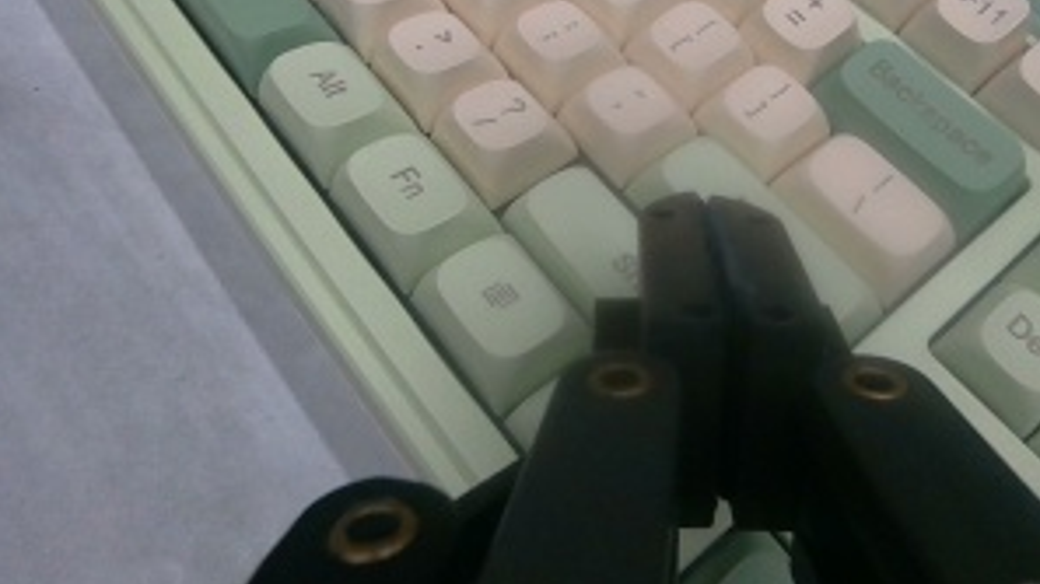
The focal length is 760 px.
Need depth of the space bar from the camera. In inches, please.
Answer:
5
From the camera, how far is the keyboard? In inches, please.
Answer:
5
